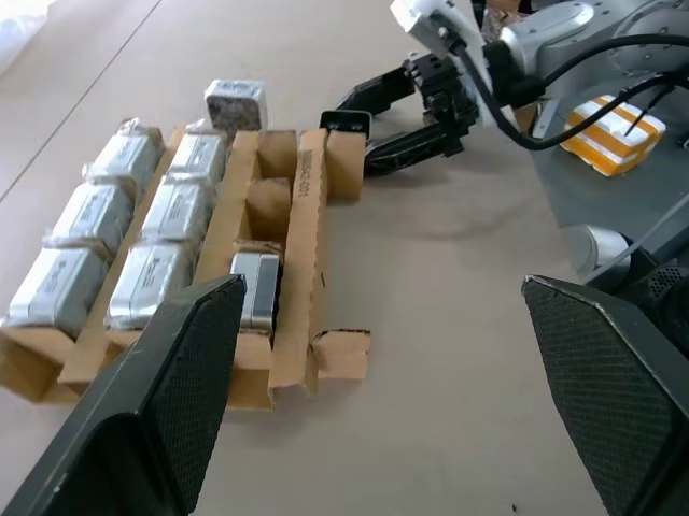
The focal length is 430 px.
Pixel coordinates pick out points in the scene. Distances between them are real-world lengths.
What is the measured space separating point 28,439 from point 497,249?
258 mm

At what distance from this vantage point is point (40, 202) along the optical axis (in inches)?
10.91

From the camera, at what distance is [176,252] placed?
0.201 metres

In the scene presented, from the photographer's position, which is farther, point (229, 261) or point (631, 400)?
point (229, 261)

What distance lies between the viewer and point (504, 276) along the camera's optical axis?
24.8cm

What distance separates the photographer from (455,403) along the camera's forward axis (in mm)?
195

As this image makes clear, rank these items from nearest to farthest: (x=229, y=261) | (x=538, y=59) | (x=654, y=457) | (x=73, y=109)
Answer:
(x=654, y=457)
(x=229, y=261)
(x=538, y=59)
(x=73, y=109)

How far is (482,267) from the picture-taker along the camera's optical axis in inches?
9.93

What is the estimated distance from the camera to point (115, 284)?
0.670ft

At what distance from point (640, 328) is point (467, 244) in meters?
0.198

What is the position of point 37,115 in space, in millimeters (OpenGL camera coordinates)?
(-251, 118, -340)

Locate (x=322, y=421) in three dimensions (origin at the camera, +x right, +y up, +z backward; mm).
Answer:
(-11, -72, -189)

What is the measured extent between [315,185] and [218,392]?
0.572 feet

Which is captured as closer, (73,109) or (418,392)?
(418,392)

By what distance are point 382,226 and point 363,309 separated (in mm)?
66

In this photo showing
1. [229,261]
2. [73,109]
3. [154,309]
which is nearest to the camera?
[154,309]

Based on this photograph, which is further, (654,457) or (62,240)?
(62,240)

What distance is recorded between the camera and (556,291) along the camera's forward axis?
8.6 centimetres

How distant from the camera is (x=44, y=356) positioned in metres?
0.198

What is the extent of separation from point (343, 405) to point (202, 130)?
0.179 meters

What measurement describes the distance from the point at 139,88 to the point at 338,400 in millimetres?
331

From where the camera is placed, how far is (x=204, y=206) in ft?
0.744

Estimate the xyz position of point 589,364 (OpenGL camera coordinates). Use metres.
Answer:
(0.044, -0.019, -0.077)
